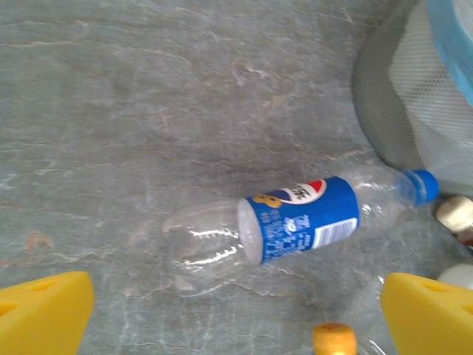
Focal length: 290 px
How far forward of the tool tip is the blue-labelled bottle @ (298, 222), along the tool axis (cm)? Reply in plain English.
9.5 cm in the pointing direction.
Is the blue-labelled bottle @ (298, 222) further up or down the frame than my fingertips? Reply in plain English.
The blue-labelled bottle @ (298, 222) is further up in the frame.
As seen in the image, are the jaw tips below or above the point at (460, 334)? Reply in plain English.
In the image, the jaw tips are above the point at (460, 334).
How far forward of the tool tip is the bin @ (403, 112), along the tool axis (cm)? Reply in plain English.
18.4 cm in the pointing direction.
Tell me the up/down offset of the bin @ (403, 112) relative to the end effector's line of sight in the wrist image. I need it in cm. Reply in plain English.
1.4 cm up in the wrist view.
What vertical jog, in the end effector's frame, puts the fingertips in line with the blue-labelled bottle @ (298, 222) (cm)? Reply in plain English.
Go 4.1 cm down.
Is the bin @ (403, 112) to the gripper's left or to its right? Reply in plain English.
The bin @ (403, 112)? right.
